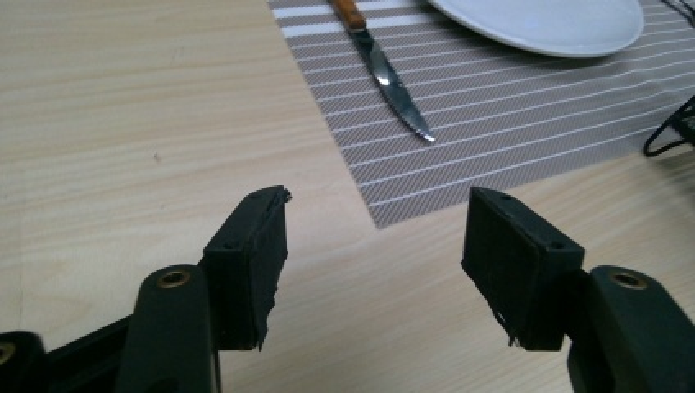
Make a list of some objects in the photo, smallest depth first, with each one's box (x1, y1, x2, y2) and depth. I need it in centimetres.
1. knife with wooden handle: [331, 0, 436, 142], 22.3 cm
2. striped gray placemat: [269, 0, 695, 228], 22.5 cm
3. white plate: [429, 0, 644, 57], 28.4 cm

